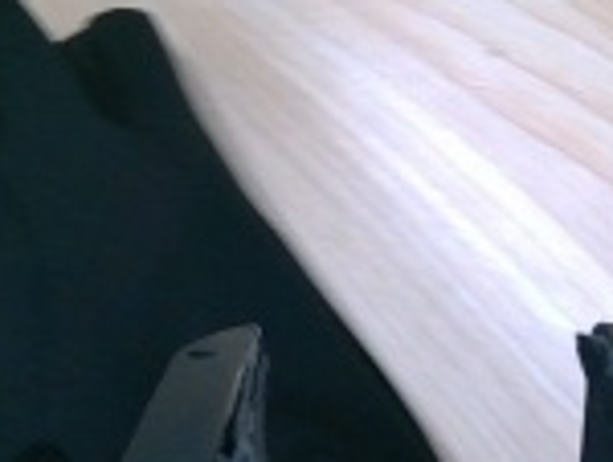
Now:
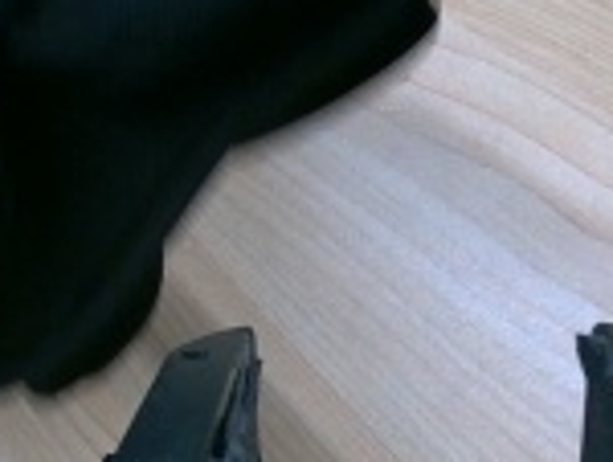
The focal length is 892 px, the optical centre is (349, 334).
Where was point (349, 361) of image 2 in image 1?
[418, 364]
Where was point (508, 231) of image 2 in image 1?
[597, 238]
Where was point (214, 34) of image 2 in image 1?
moved
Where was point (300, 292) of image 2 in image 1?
[369, 280]
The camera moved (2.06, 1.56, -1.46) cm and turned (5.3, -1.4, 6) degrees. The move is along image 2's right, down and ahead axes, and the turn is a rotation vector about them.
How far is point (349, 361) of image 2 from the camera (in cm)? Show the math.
Match in image 1: (418, 364)
Lens distortion: small
Without the rotation = (418, 364) rotated by (-5.3, 1.4, -6) degrees = (448, 438)
Parallax in x = 448 − 349 = 99 px
Pixels from centre = 448 − 349 = 99 px
Depth = (focal length × move right − pixels from centre × move ahead) / parallax = (892 × 2.06 − 99 × (-1.46)) / 99 = (1837.52 − (-144.54)) / 99 = 1982.06 / 99 = 20.0 cm
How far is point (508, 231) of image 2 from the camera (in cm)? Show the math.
Match in image 1: (597, 238)
Lens distortion: small
Without the rotation = (597, 238) rotated by (-5.3, 1.4, -6) degrees = (612, 294)
Parallax in x = 612 − 508 = 104 px
Pixels from centre = 612 − 349 = 263 px
Depth = (focal length × move right − pixels from centre × move ahead) / parallax = (892 × 2.06 − 263 × (-1.46)) / 104 = (1837.52 − (-383.98)) / 104 = 2221.5 / 104 = 21.4 cm
